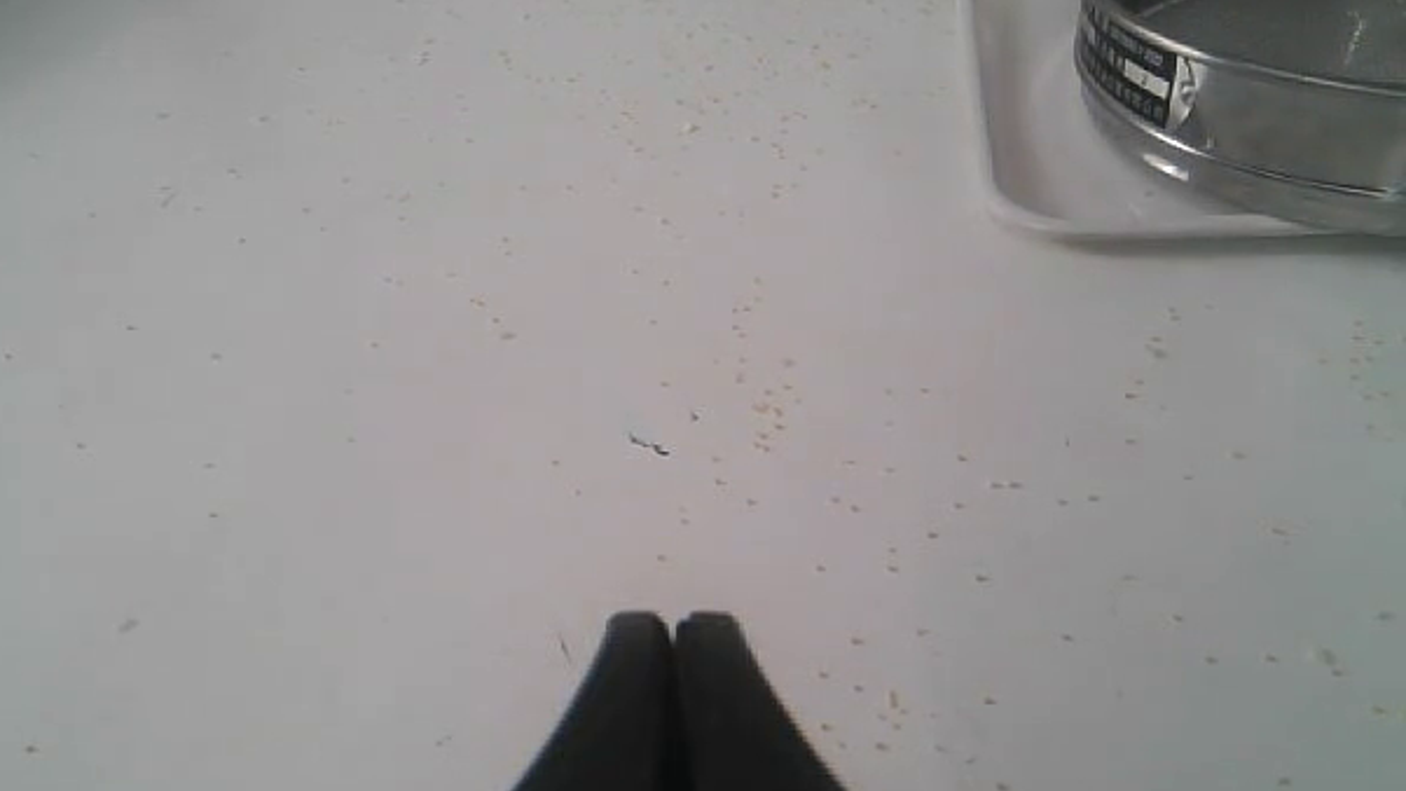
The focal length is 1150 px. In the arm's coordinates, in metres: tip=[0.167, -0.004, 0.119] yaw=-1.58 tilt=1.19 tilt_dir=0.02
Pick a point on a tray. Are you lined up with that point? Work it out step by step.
Tray: pixel (1030, 162)
Spot straight below the gripper: below the picture
Offset right in the picture ≈ 0.123 m
Offset up in the picture ≈ 0.291 m
Picture right, in the arm's axes = (cos(yaw), sin(yaw)) = (cos(-1.58), sin(-1.58)) = (-0.009, -1.000)
Picture up, in the arm's axes = (-sin(yaw), cos(yaw)) = (1.000, -0.009)
Move = offset right × picture right + offset up × picture up = 0.123 × (-0.009, -1.000) + 0.291 × (1.000, -0.009) = (0.290, -0.126) m
Target = tip + move = (0.167, -0.004) + (0.290, -0.126) = (0.457, -0.130) m
Length of the move = √(0.290² + (-0.126)²) = 0.316 m
Lined up (within 0.02 m)? 0.316 ≥ 0.02, so no
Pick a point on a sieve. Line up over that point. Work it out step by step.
Sieve: pixel (1220, 113)
Spot straight below the gripper: below the picture
Offset right in the picture ≈ 0.162 m
Offset up in the picture ≈ 0.245 m
Picture right, in the arm's axes = (cos(yaw), sin(yaw)) = (cos(-1.58), sin(-1.58)) = (-0.009, -1.000)
Picture up, in the arm's axes = (-sin(yaw), cos(yaw)) = (1.000, -0.009)
Move = offset right × picture right + offset up × picture up = 0.162 × (-0.009, -1.000) + 0.245 × (1.000, -0.009) = (0.244, -0.164) m
Target = tip + move = (0.167, -0.004) + (0.244, -0.164) = (0.411, -0.168) m
Length of the move = √(0.244² + (-0.164)²) = 0.294 m
Already lined up (within 0.02 m)? 0.294 ≥ 0.02, so no
